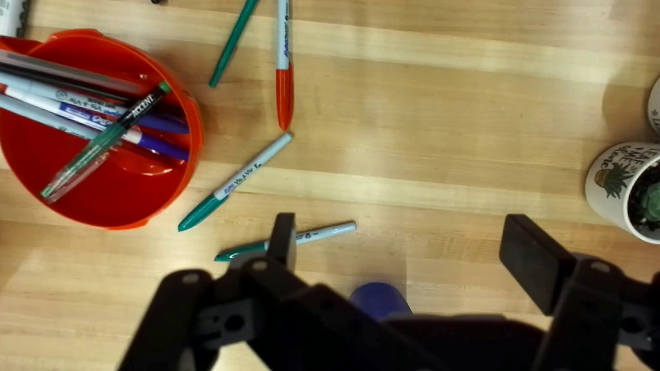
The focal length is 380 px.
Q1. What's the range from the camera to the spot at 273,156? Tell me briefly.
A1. Roughly 0.355 metres.

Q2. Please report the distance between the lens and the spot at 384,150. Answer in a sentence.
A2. Its depth is about 0.355 metres.

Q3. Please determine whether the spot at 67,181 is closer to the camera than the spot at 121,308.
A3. yes

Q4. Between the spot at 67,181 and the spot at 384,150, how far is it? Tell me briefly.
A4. Just about 0.260 metres.

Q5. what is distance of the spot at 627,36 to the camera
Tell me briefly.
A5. About 0.329 metres.

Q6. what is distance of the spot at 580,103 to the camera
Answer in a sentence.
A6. The spot at 580,103 sits about 0.343 metres away.

